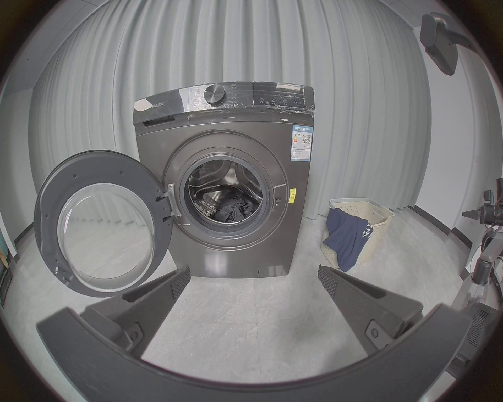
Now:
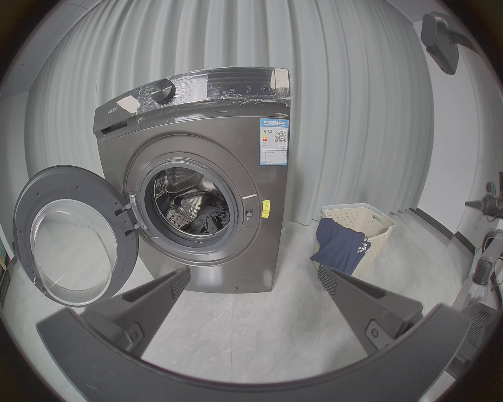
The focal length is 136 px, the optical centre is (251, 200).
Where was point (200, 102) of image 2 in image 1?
[247, 108]
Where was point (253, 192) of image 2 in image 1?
[283, 182]
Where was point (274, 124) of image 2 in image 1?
[302, 130]
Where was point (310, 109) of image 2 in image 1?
[317, 113]
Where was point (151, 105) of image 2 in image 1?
[202, 105]
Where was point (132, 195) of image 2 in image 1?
[171, 184]
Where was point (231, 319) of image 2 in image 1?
[254, 301]
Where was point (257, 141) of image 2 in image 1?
[290, 142]
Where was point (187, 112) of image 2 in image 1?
[235, 114]
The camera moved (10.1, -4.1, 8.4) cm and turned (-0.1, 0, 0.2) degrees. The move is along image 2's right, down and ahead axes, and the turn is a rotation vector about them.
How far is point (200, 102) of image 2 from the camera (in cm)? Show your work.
In image 1: (247, 108)
Lens distortion: too large to triangulate
Estimated depth ≈ 25.1 cm
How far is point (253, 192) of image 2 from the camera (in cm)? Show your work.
In image 1: (283, 182)
Lens distortion: small
Corrected for the turn = (283, 182) rotated by (0.1, 0, -0.2) degrees = (283, 182)
Shift in x = 283 − 253 = 30 px
Pixels from centre = 283 − 251 = 32 px
Depth = (focal length × move right − pixels from centre × move ahead) / shift = (136 × 10.1 − 32 × 8.4) / 30 = (1373.6 − 268.8) / 30 = 1104.8 / 30 = 36.8 cm
